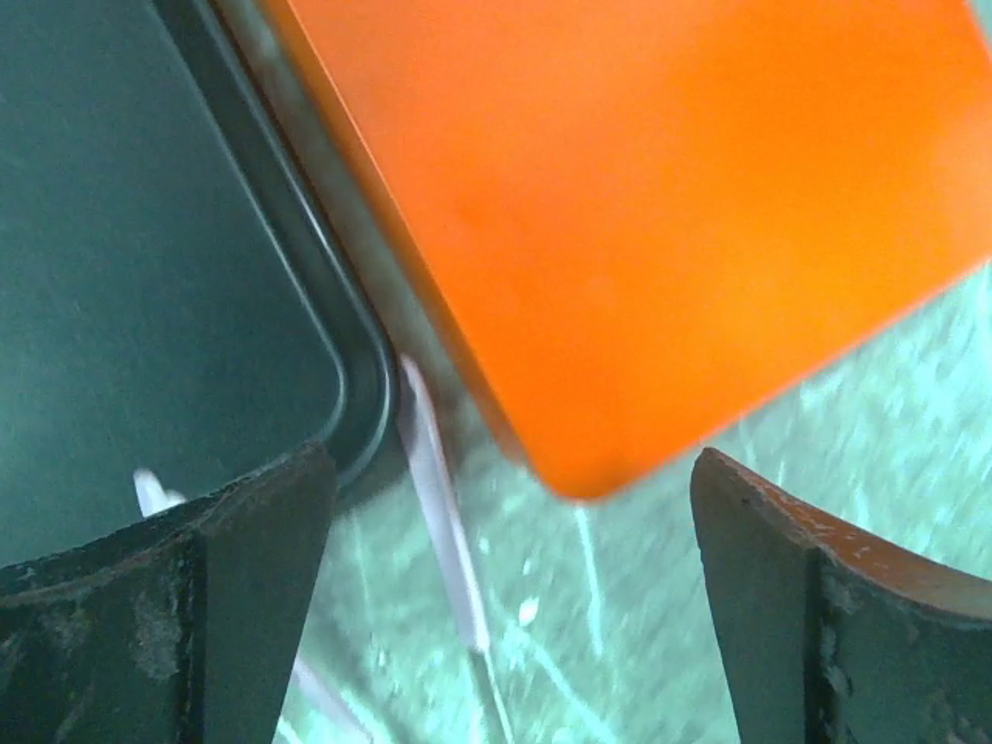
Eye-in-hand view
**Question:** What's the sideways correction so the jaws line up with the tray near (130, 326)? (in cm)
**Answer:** left 12.0 cm

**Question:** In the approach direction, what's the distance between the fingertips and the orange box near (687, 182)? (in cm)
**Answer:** 8.2 cm

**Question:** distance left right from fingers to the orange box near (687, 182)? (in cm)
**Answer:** right 4.8 cm

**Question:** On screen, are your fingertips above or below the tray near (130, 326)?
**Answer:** below

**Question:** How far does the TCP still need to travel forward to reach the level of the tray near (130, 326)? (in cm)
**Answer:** 5.9 cm

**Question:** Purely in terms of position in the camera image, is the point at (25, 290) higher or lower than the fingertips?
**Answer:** higher

